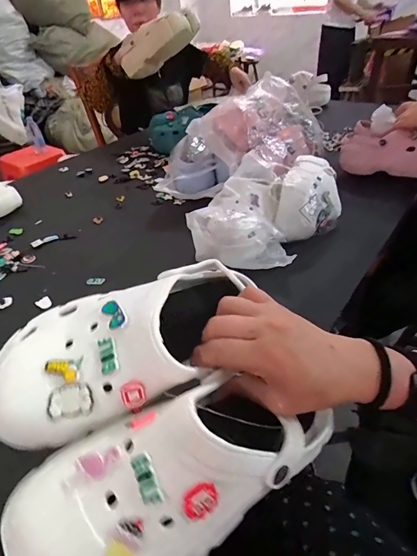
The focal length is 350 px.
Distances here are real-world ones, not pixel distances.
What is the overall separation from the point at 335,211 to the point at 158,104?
1.100m

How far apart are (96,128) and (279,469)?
1.822 meters

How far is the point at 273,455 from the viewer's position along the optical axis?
0.841ft

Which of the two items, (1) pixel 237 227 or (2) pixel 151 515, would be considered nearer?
(2) pixel 151 515

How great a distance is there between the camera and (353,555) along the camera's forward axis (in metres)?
0.425

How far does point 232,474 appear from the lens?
0.772 ft

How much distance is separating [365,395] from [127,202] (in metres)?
0.733

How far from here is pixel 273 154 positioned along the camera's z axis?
2.478ft

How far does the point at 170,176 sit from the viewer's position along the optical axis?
2.798 feet

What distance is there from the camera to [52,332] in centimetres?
28.5

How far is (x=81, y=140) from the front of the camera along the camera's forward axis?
2.590 metres

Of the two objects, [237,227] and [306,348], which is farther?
[237,227]

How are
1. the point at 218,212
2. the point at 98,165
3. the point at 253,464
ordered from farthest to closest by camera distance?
1. the point at 98,165
2. the point at 218,212
3. the point at 253,464

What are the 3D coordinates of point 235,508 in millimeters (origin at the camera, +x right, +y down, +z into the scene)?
(19, 159, 240)

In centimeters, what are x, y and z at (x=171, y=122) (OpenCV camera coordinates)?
(-10.9, -45.3, 101.7)

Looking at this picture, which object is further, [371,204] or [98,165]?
[98,165]

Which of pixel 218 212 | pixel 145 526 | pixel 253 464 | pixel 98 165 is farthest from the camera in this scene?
pixel 98 165

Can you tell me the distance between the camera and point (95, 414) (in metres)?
0.253

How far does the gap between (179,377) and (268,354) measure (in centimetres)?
6.8

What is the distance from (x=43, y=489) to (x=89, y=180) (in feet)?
2.887

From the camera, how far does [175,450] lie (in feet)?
0.723

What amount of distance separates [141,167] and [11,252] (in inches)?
18.82

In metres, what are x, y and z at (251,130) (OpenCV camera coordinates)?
(0.092, -0.311, 0.735)
